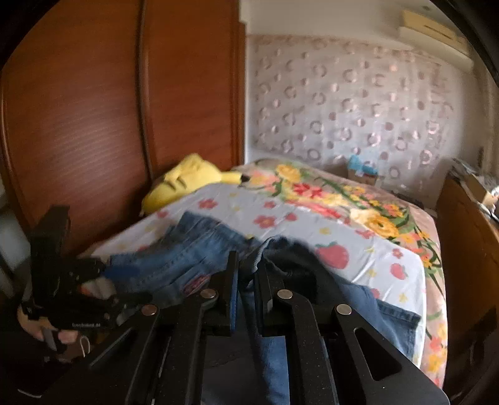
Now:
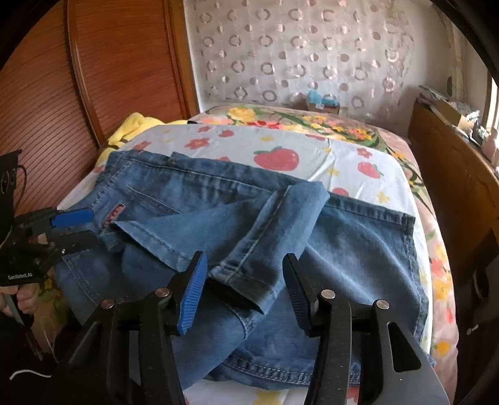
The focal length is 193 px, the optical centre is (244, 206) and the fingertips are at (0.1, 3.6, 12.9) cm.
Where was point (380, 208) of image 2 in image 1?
[399, 309]
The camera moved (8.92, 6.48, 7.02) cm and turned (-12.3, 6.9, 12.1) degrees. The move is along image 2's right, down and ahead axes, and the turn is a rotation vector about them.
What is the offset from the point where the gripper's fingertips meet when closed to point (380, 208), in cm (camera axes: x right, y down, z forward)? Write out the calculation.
Same point in image 1: (399, 309)
Lens distortion: too large to triangulate
Depth by eye ≈ 19.4 cm
Right of the camera ≈ 16.8 cm
Down from the camera ≈ 0.2 cm
From the fingertips = (right, down, depth) - fingertips = (16.8, 0.2, 19.4) - (0.1, 3.6, 12.9) = (16.7, -3.4, 6.5) cm
Between the fingers? no
